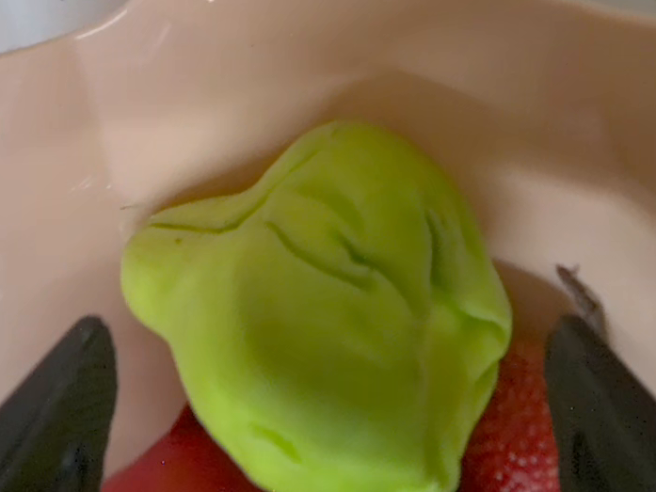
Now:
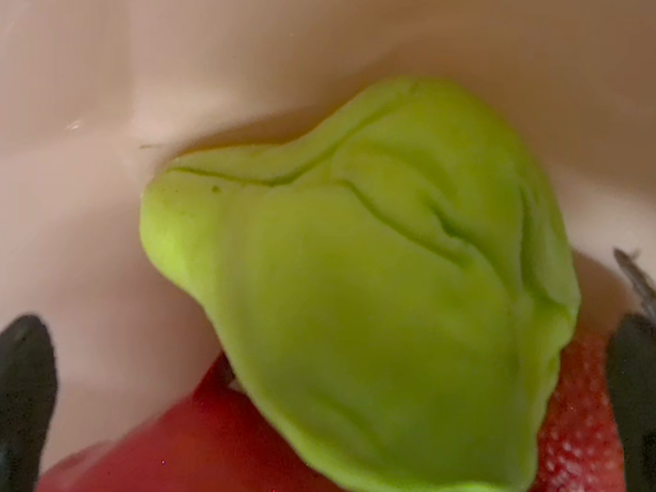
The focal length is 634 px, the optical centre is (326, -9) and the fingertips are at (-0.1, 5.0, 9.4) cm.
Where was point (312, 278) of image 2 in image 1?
[244, 314]
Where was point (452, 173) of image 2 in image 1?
[360, 207]
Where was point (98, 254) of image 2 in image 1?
[98, 305]
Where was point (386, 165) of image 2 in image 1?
[304, 205]
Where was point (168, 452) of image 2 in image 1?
[147, 487]
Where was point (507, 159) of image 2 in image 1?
[413, 189]
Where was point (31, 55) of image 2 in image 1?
[12, 136]
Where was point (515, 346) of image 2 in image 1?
[415, 358]
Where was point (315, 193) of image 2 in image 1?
[248, 236]
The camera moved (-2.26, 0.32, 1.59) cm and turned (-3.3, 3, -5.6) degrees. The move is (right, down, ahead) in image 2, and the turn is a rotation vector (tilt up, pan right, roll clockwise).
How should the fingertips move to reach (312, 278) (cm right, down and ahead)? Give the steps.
Match in image 1: (244, 314)
Lens distortion: small
With the camera's turn undone = (244, 314) rotated by (3.3, -3, 5.6) degrees = (184, 261)
Disparity in x = 184 - 312 = -128 px
Pixels from centre = 184 - 326 = -142 px
Depth = (focal length · move right - pixels from centre · move ahead) / disparity = (634 · (-2.26) - (-142) · 1.59) / (-128) = (-1432.84 - (-225.78)) / (-128) = -1207.06 / (-128) = 9.4 cm
Right of the camera ≈ -0.2 cm
Down from the camera ≈ 4.0 cm
Offset = (right, down, depth) - fingertips = (-0.2, 4.0, 9.4) - (-0.1, 5.0, 9.4) = (-0.1, -1.0, 0.0) cm
Is that point where the fingertips would close? yes
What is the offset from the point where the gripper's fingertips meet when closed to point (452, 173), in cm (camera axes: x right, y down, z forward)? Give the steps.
Match in image 1: (360, 207)
Lens distortion: small
With the camera's turn undone = (360, 207) rotated by (3.3, -3, 5.6) degrees = (307, 168)
Disparity in x = 307 - 452 = -145 px
Pixels from centre = 307 - 326 = -19 px
Depth = (focal length · move right - pixels from centre · move ahead) / disparity = (634 · (-2.26) - (-19) · 1.59) / (-145) = (-1432.84 - (-30.21)) / (-145) = -1402.63 / (-145) = 9.7 cm
Right of the camera ≈ 1.9 cm
Down from the camera ≈ 2.6 cm
Offset = (right, down, depth) - fingertips = (1.9, 2.6, 9.7) - (-0.1, 5.0, 9.4) = (2.0, -2.4, 0.3) cm
Is that point where the fingertips would close? no
